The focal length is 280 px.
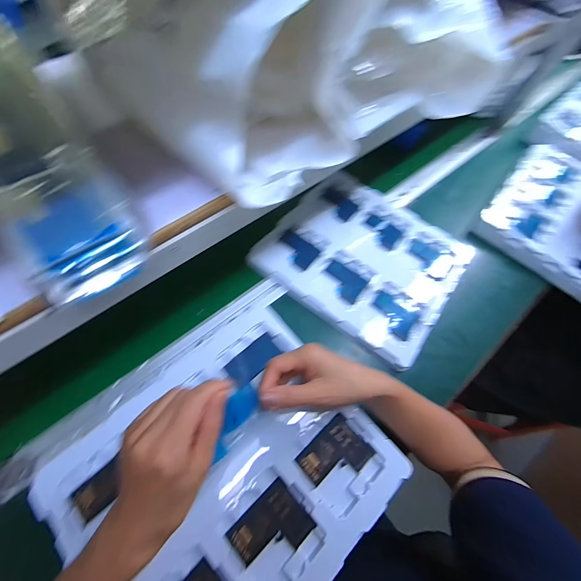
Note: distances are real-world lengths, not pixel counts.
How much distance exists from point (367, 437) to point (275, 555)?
15.4 cm

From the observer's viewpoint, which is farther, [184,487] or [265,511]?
[265,511]

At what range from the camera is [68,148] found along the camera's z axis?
21.8cm

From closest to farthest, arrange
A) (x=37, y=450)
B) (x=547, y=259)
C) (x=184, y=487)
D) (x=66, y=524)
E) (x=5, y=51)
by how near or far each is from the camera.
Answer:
(x=184, y=487), (x=5, y=51), (x=66, y=524), (x=37, y=450), (x=547, y=259)

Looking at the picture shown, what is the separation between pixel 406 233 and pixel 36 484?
62.4 cm

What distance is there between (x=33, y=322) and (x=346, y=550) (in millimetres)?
364

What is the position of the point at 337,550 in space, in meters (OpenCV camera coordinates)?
(0.048, 0.268, 0.293)

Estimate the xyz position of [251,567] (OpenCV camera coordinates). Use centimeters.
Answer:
(-3.9, 28.0, 28.7)

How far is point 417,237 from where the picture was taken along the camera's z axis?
531mm

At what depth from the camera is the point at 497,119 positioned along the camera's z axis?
696mm

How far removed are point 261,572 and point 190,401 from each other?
21.2 centimetres

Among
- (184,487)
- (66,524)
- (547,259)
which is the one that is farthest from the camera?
(547,259)

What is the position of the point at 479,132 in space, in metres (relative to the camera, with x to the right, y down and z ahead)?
(0.471, -0.393, 0.706)

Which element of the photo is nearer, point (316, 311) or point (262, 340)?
point (262, 340)

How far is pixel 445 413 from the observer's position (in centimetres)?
35.2

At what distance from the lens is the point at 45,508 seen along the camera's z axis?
0.287 metres

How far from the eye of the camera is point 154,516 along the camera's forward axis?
209 millimetres

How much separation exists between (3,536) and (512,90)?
1.398 meters

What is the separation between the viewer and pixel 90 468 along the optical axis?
0.313 m

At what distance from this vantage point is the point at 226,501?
1.015 ft

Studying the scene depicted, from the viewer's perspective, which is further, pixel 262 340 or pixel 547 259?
pixel 547 259

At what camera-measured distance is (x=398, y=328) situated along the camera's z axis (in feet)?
1.535

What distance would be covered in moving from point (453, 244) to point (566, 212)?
0.258 meters
